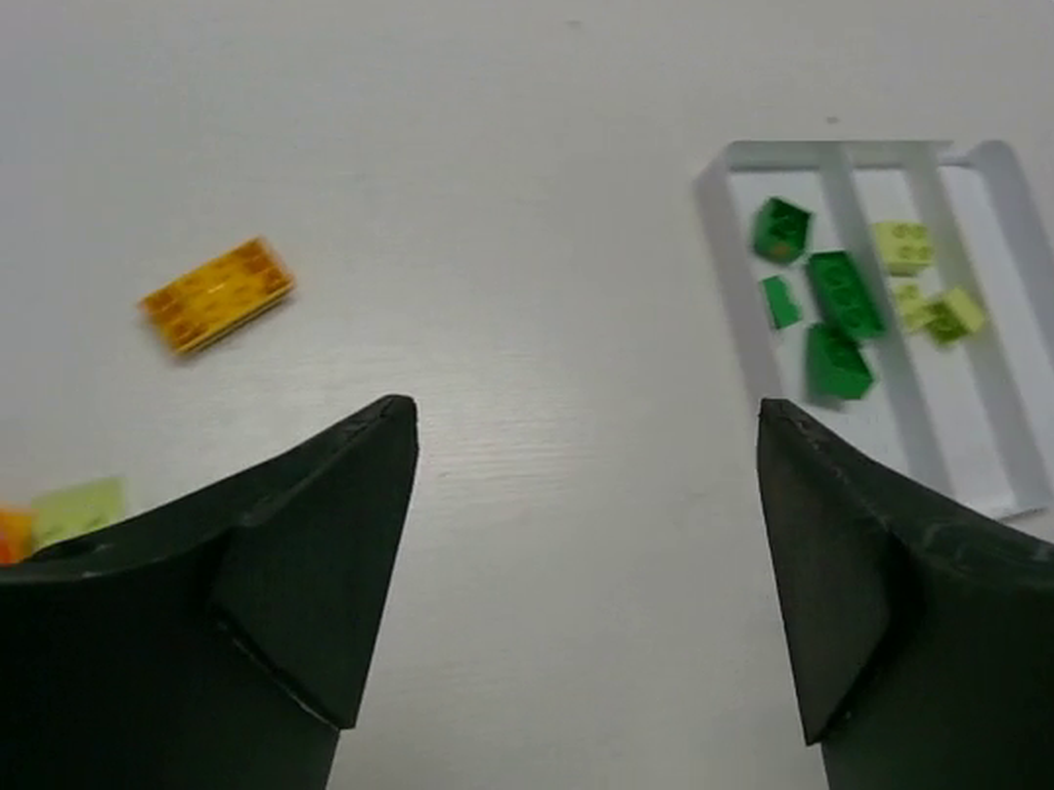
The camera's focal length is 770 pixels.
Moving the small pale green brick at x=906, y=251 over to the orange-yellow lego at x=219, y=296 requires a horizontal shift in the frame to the left.
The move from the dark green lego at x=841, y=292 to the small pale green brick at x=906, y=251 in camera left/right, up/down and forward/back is 0.053 m right, 0.030 m up and 0.025 m forward.
